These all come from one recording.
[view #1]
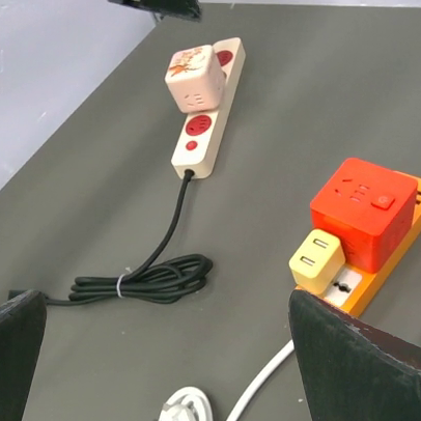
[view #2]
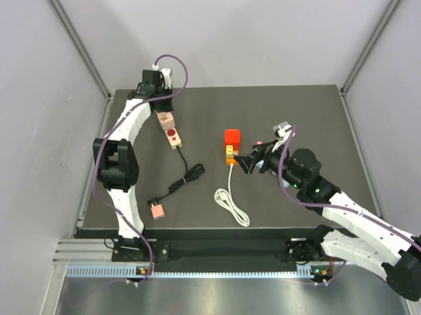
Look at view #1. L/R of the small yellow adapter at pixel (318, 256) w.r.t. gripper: right
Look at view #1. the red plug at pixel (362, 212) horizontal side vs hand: right
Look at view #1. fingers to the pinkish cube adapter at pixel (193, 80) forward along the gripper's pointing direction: 15.3 inches
